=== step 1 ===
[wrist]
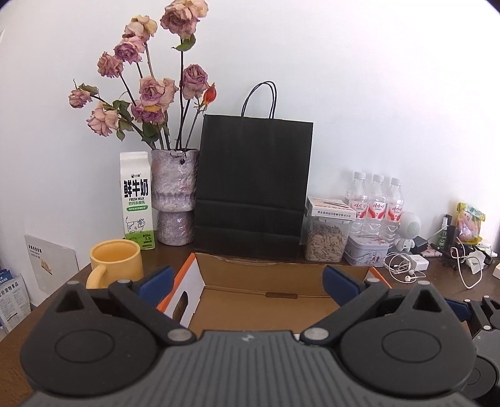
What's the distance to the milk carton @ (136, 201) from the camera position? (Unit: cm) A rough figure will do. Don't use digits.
Forty-nine centimetres.

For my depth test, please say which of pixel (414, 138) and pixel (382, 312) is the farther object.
Pixel (414, 138).

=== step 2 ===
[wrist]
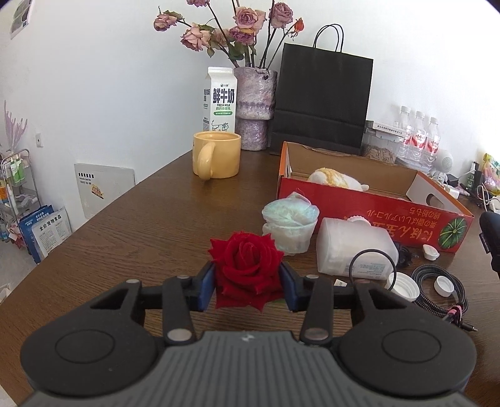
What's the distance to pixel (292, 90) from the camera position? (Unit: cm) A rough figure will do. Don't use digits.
Fifty-six centimetres.

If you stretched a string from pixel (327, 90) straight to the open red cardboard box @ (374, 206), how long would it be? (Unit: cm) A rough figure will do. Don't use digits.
Forty-two centimetres.

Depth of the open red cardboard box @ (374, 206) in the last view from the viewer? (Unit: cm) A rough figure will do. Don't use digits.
Twenty-six centimetres.

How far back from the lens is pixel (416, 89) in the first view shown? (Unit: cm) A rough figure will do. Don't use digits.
Fifty-two centimetres.

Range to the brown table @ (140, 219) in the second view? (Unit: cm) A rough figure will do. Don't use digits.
Thirty centimetres.

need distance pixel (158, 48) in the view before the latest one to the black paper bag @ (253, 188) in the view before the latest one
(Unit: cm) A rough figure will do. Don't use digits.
Fifty-two centimetres.

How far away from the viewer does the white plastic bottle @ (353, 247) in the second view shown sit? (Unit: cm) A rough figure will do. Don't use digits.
Twenty-one centimetres.

